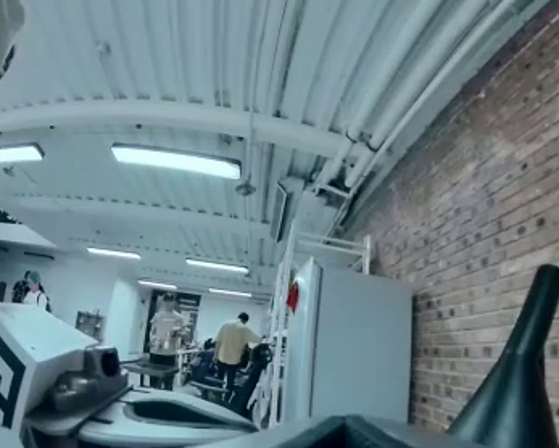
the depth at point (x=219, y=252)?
roughly 481.3 cm
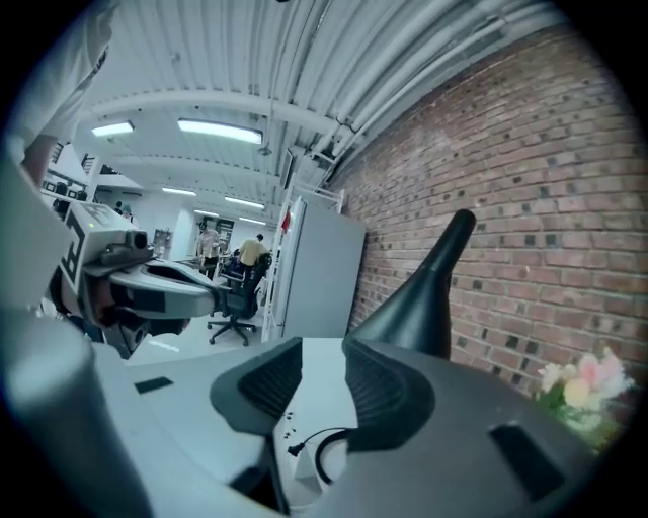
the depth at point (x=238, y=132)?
roughly 135.8 cm
